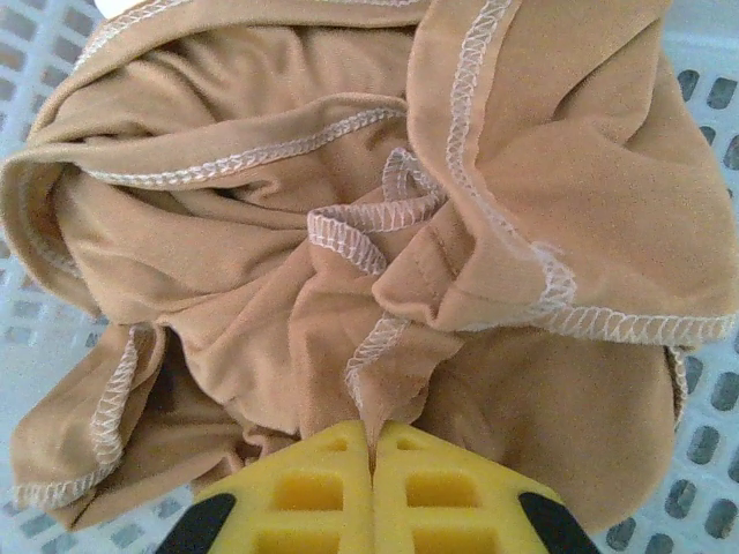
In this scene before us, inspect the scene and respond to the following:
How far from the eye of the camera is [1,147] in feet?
0.483

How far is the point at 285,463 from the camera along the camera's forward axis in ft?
0.242

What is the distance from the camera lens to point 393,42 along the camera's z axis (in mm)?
120

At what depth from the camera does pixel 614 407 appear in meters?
0.107

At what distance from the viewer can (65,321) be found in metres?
0.180

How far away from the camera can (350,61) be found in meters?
0.118

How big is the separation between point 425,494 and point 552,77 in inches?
3.66

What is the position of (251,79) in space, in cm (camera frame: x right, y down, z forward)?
(-3.3, -5.1, 11.9)

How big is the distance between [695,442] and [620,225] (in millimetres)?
71

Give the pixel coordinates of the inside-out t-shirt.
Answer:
[348,221]

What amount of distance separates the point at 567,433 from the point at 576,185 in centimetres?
5.9

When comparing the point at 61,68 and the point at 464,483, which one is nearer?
the point at 464,483

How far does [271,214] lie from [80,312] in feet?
0.391

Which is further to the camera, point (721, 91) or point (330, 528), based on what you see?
point (721, 91)

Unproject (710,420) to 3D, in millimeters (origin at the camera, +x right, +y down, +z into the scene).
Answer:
(90, 40, 120)

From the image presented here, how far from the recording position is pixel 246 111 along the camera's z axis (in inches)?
4.67

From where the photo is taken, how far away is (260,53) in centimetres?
11.9
